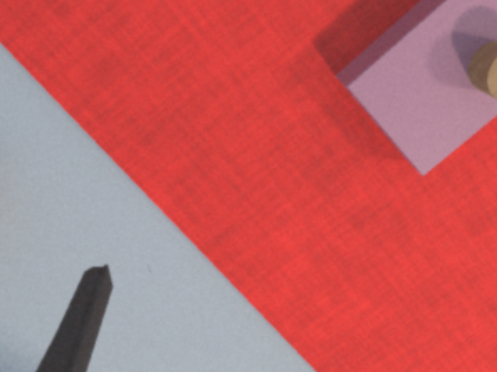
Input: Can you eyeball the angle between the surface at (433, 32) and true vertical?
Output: 90°
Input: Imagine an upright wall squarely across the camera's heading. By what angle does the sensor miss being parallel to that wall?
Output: 66°
